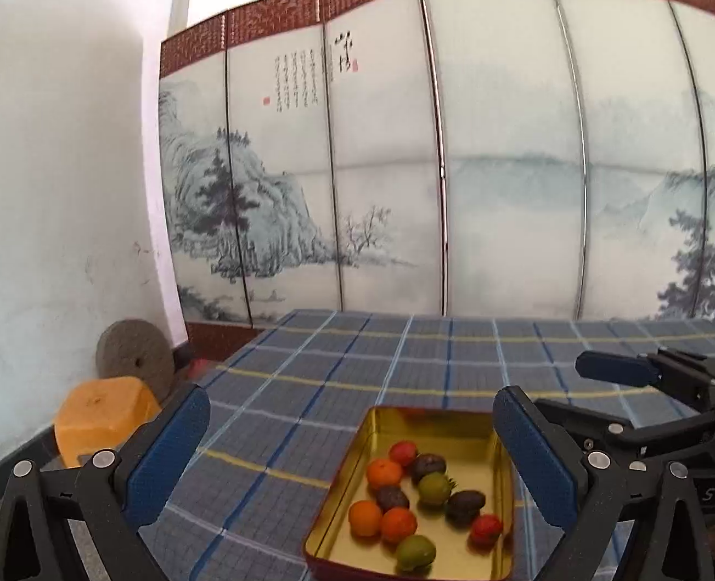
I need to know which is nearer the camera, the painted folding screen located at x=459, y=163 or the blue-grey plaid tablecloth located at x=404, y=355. The nearer one is the blue-grey plaid tablecloth.
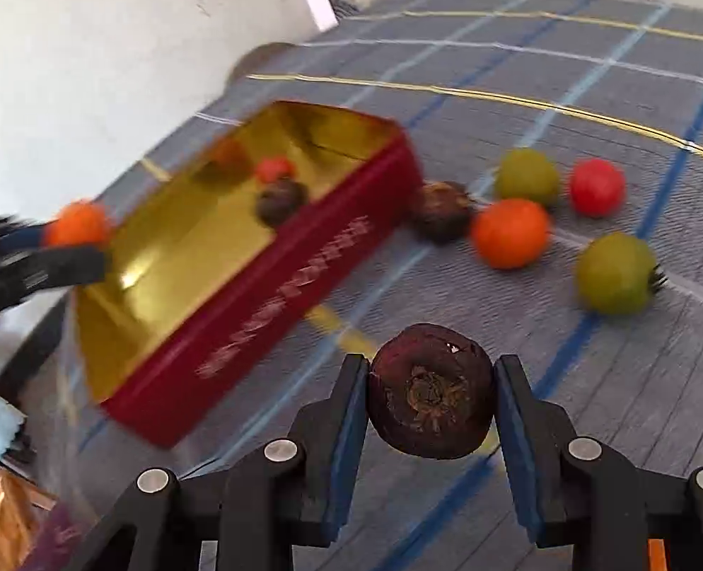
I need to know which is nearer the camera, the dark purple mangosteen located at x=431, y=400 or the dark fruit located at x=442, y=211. The nearer one is the dark purple mangosteen.
